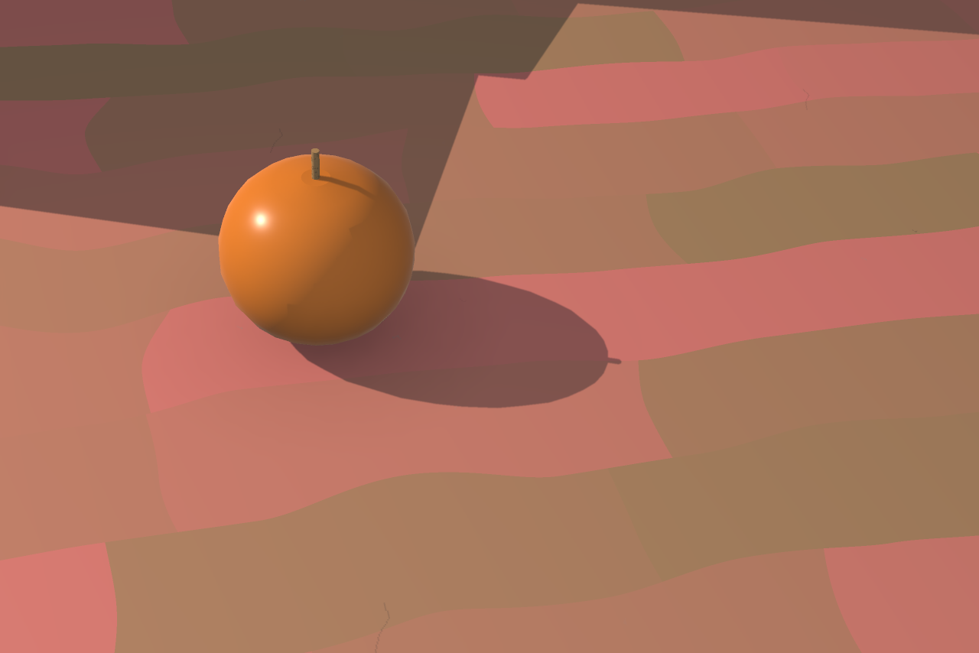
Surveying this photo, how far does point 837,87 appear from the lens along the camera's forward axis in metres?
0.57

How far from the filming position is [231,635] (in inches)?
13.32

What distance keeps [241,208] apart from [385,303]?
0.176ft

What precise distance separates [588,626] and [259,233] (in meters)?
0.15

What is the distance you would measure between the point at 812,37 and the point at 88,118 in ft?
1.10

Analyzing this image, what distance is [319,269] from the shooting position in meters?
0.38

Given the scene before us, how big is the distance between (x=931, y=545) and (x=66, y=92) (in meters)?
0.38

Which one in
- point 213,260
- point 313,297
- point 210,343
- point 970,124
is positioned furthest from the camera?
point 970,124

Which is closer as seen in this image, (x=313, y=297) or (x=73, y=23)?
(x=313, y=297)

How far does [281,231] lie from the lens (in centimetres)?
38.3

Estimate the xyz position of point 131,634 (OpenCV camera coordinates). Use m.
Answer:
(-0.096, 0.082, 0.336)

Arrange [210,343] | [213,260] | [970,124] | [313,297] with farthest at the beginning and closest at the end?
[970,124], [213,260], [210,343], [313,297]

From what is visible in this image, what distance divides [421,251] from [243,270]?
0.296ft

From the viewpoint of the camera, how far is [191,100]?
1.720 ft

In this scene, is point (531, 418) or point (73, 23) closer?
point (531, 418)

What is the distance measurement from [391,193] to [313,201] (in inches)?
1.16

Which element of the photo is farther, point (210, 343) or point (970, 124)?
point (970, 124)

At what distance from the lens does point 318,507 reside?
0.37m

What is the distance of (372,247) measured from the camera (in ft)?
1.28

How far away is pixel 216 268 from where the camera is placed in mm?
448

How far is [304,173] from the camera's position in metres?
0.39

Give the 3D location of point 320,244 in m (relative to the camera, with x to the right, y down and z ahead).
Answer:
(-0.052, -0.025, 0.382)

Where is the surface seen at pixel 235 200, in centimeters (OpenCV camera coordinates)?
(-8.0, -4.0, 39.9)
